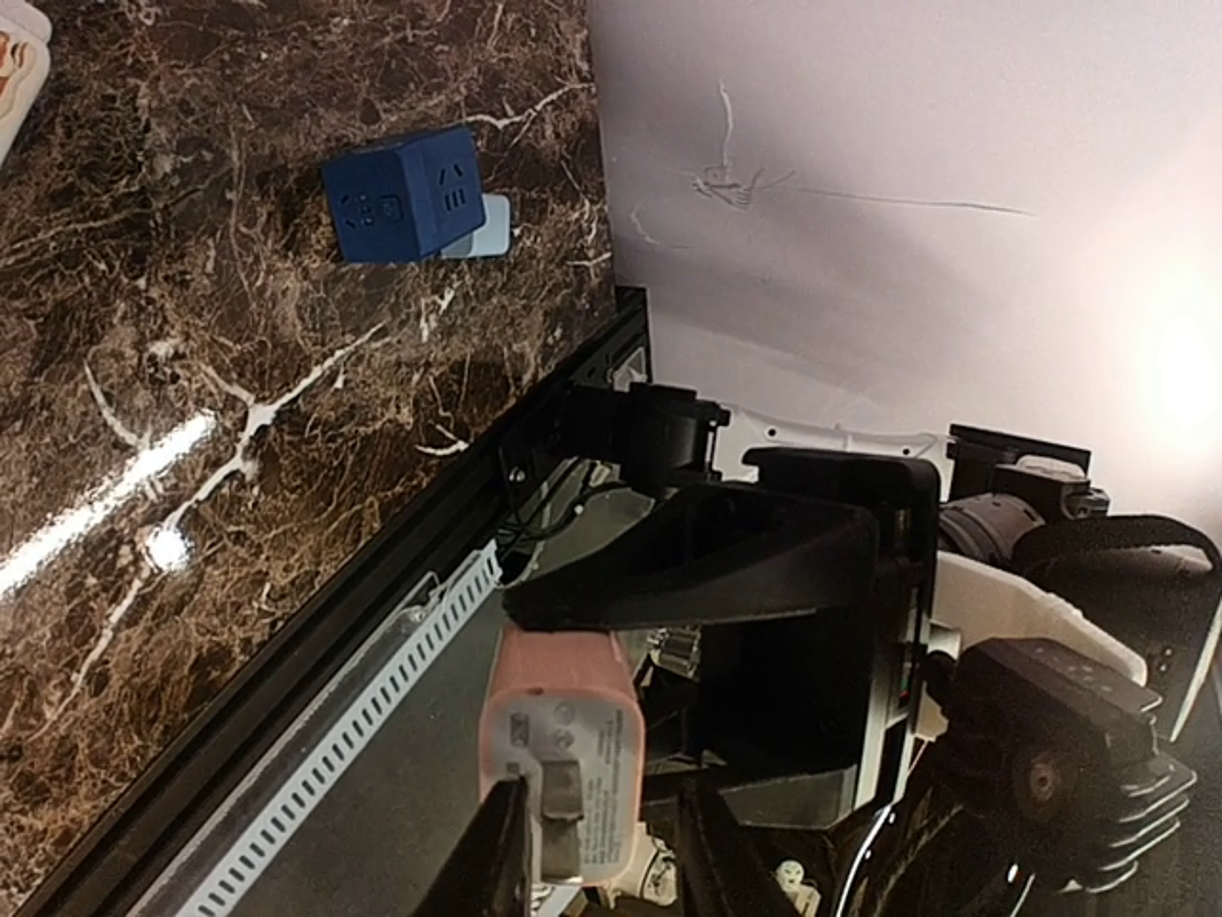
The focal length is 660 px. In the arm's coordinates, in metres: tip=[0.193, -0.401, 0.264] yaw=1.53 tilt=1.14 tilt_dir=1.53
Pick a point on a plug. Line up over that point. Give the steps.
Plug: pixel (405, 195)
Where the gripper would land: (546, 785)
Offset right in the image ≈ 0.187 m (measured in the arm's xy plane; from this camera angle, the point appears left of the landing spot)
Offset up in the image ≈ 0.089 m
Image right, in the arm's axes = (cos(yaw), sin(yaw)) = (cos(1.53), sin(1.53)) = (0.041, 0.999)
Image up, in the arm's axes = (-sin(yaw), cos(yaw)) = (-0.999, 0.041)
Move = offset right * image right + offset up * image up = 0.187 * (0.041, 0.999) + 0.089 * (-0.999, 0.041) = (-0.081, 0.190) m
Target = tip + move = (0.193, -0.401) + (-0.081, 0.190) = (0.112, -0.211) m
Length of the move = sqrt((-0.081)^2 + 0.190^2) = 0.207 m
Already lined up (within 0.02 m)? 0.207 >= 0.02, so no
